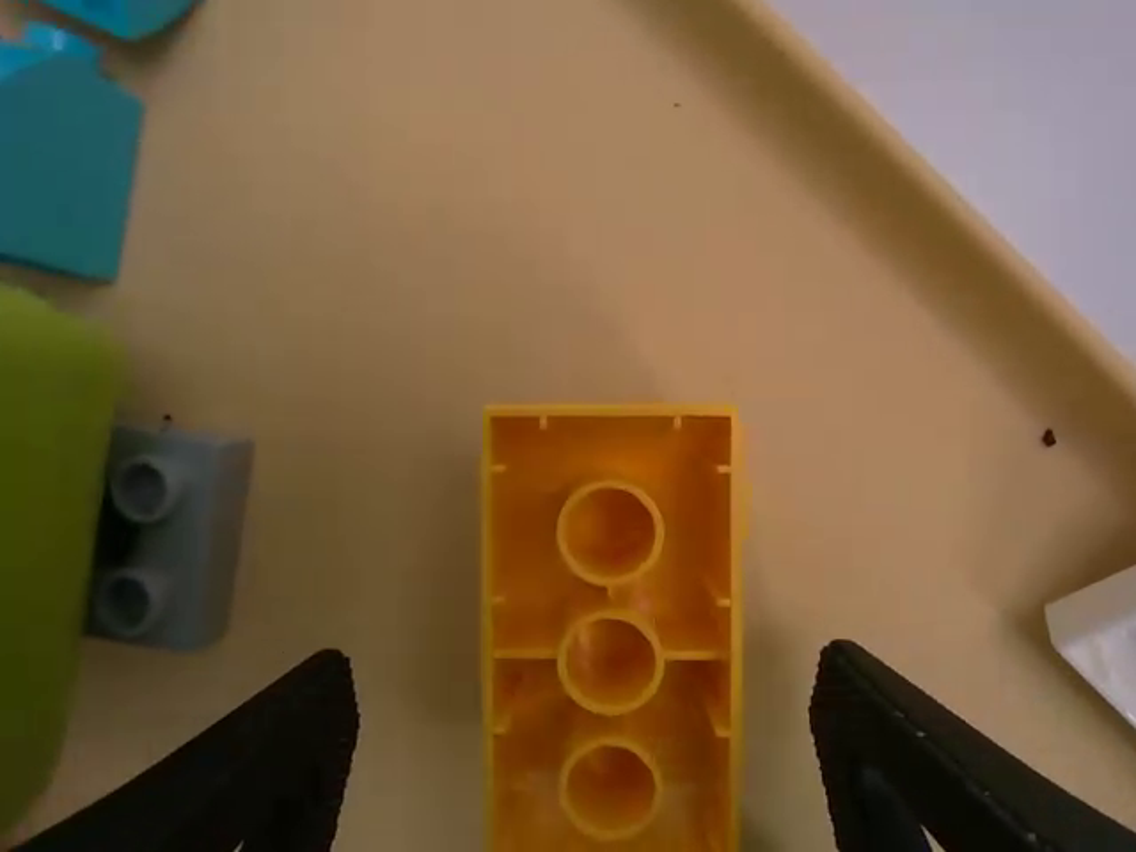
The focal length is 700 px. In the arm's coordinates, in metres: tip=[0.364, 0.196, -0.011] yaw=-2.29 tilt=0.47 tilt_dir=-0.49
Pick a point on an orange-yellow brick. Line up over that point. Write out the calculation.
Orange-yellow brick: pixel (611, 531)
Where the gripper would land: (586, 684)
Error right in the picture ≈ 0.004 m
Error up in the picture ≈ 0.022 m
Picture right, in the arm's axes = (cos(yaw), sin(yaw)) = (cos(-2.29), sin(-2.29)) = (-0.659, -0.752)
Picture up, in the arm's axes = (-sin(yaw), cos(yaw)) = (0.752, -0.659)
Move = error right · picture right + error up · picture up = 0.004 · (-0.659, -0.752) + 0.022 · (0.752, -0.659) = (0.014, -0.018) m
Goal = tip + move = (0.364, 0.196) + (0.014, -0.018) = (0.378, 0.178) m
Length of the move = √(0.014² + (-0.018)²) = 0.023 m
Lined up before moving (within 0.02 m)? 0.023 ≥ 0.02, so no
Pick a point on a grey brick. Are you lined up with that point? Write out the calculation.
Grey brick: pixel (190, 531)
Where the gripper would land: (586, 684)
Error right in the picture ≈ -0.060 m
Error up in the picture ≈ 0.020 m
Picture right, in the arm's axes = (cos(yaw), sin(yaw)) = (cos(-2.29), sin(-2.29)) = (-0.659, -0.752)
Picture up, in the arm's axes = (-sin(yaw), cos(yaw)) = (0.752, -0.659)
Move = error right · picture right + error up · picture up = -0.060 · (-0.659, -0.752) + 0.020 · (0.752, -0.659) = (0.055, 0.032) m
Goal = tip + move = (0.364, 0.196) + (0.055, 0.032) = (0.419, 0.228) m
Length of the move = √(0.055² + 0.032²) = 0.064 m
Lined up (within 0.02 m)? 0.064 ≥ 0.02, so no
